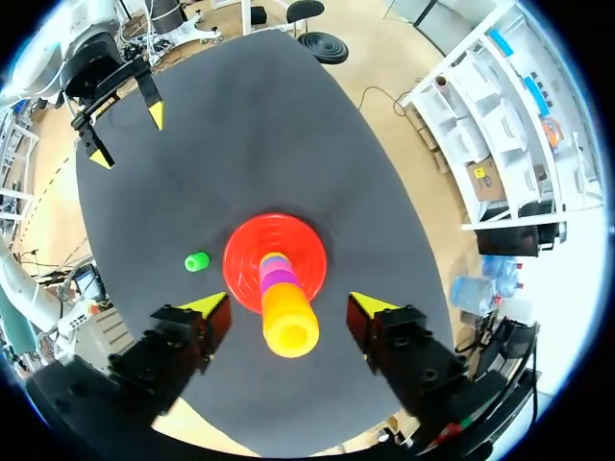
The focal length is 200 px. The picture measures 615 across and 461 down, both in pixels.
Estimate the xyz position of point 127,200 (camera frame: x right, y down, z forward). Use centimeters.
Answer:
(-34.3, -4.9, 30.6)

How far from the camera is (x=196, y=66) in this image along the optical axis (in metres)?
0.335

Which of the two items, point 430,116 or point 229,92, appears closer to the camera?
point 229,92

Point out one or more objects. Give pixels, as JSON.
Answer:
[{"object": "orange cylinder", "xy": [291, 327]}]

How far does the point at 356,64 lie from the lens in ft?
3.951

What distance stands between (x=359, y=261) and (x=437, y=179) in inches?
52.65

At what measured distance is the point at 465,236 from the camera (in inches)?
48.21

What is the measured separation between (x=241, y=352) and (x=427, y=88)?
5.717ft

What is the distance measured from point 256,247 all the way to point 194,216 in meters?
0.126

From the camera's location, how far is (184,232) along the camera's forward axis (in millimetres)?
321

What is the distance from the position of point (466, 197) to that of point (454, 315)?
977 millimetres

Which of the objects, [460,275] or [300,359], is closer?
[300,359]

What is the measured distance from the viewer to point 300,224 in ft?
1.060

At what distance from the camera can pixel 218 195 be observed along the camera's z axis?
0.332 m

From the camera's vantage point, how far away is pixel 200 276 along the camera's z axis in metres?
0.319

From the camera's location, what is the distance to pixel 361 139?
368mm

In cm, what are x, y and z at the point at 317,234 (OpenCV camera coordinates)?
(3.7, 1.8, 34.7)
